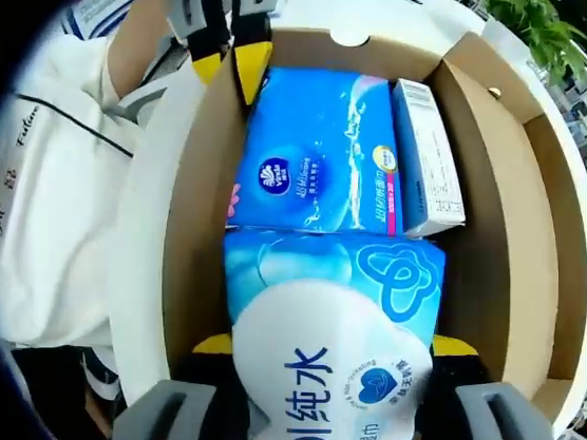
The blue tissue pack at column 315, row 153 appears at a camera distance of 12 cm.
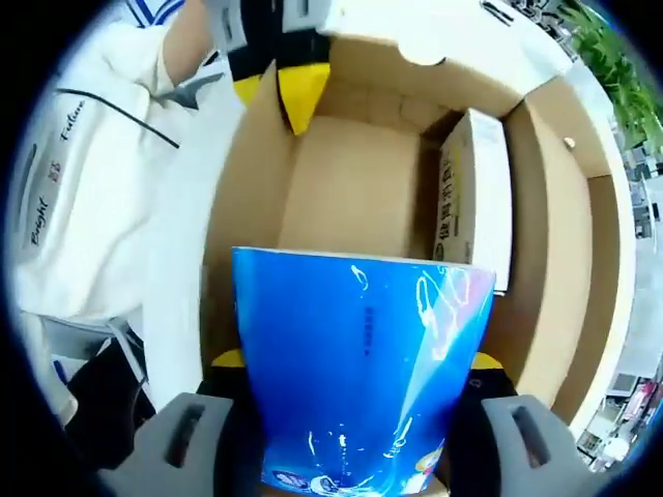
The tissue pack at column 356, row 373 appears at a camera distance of 6 cm.
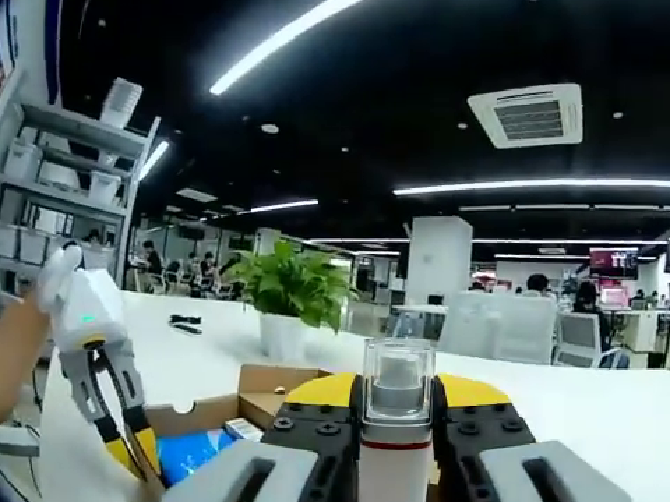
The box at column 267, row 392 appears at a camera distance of 35 cm.
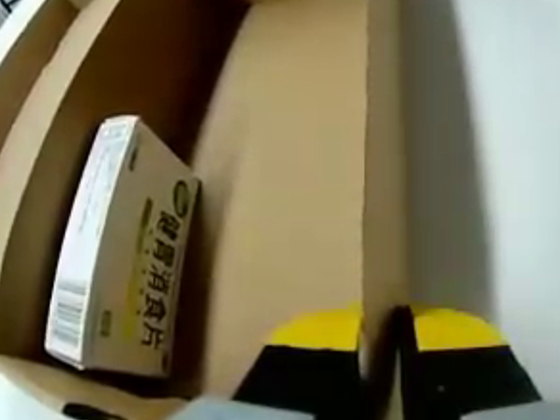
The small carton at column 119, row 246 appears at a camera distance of 18 cm.
